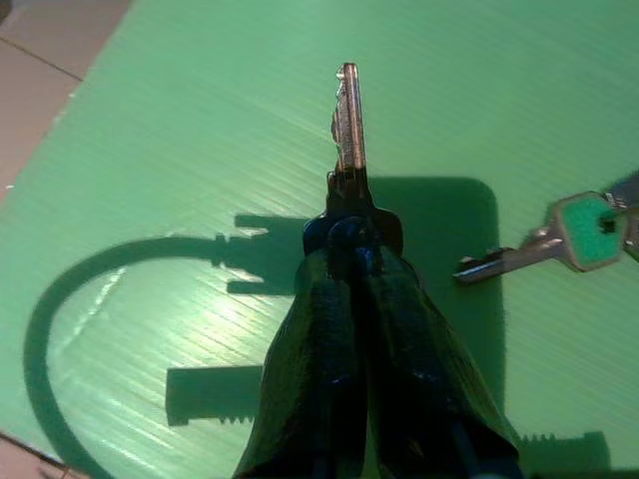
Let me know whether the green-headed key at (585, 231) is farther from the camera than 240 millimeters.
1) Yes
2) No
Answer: 2) No
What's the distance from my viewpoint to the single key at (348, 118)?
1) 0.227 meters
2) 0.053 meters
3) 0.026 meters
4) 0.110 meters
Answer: 4) 0.110 meters
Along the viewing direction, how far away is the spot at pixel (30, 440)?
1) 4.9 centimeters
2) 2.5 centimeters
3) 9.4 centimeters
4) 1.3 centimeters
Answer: 3) 9.4 centimeters
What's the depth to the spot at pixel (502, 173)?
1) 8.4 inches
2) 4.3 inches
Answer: 2) 4.3 inches
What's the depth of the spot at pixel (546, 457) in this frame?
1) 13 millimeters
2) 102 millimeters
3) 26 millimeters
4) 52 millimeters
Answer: 2) 102 millimeters
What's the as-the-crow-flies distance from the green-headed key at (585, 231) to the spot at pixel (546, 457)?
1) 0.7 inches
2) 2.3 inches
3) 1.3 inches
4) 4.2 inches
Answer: 2) 2.3 inches
